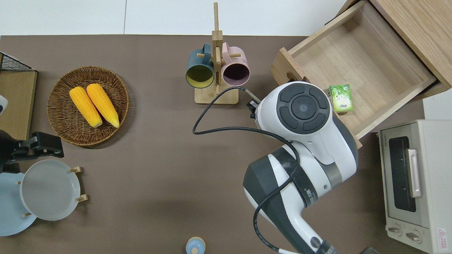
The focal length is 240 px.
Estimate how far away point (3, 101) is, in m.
0.353
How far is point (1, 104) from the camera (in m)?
0.354
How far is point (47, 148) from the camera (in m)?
0.446
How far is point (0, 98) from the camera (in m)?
0.350
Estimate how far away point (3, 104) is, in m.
0.355
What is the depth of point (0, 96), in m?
0.351
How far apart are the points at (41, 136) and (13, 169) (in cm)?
13.7
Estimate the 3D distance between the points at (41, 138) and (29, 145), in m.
0.022
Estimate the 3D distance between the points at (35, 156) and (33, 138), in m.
0.044
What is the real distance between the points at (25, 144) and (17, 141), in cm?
1.2
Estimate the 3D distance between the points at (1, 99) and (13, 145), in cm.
9.1
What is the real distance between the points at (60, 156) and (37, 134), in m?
0.092
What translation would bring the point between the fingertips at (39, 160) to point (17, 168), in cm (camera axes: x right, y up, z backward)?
-3.8, -1.5, 1.0
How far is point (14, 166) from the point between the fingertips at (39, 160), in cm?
4.3
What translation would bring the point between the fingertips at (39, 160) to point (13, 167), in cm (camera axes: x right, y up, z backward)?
-3.8, -1.1, 1.7
